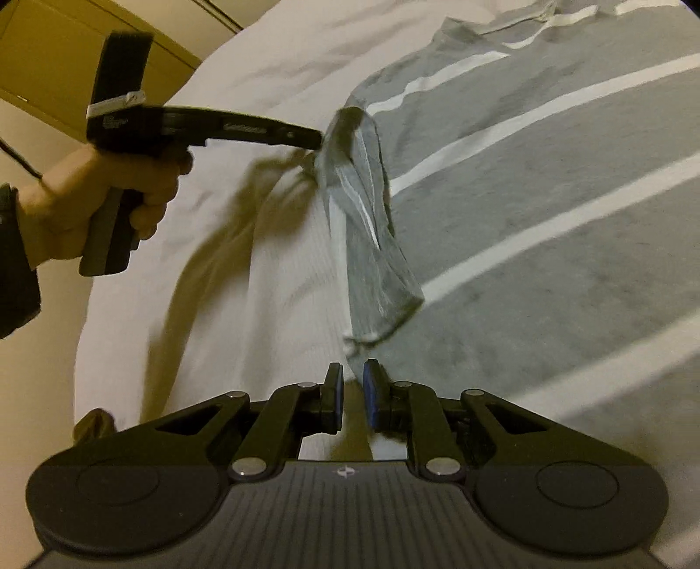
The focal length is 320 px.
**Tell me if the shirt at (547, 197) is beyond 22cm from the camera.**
nope

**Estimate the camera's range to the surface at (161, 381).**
Roughly 26.7cm.

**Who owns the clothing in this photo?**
Can't tell from the photo.

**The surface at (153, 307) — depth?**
Looks like 31.1cm.

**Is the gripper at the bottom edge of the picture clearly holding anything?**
No, nothing is clearly held in its jaws.

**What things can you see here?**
Grey-and-white striped garment, pale bedding, a hand holding a black tool, black gripper jaws, dark sleeve.

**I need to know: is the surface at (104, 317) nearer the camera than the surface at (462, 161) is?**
nope

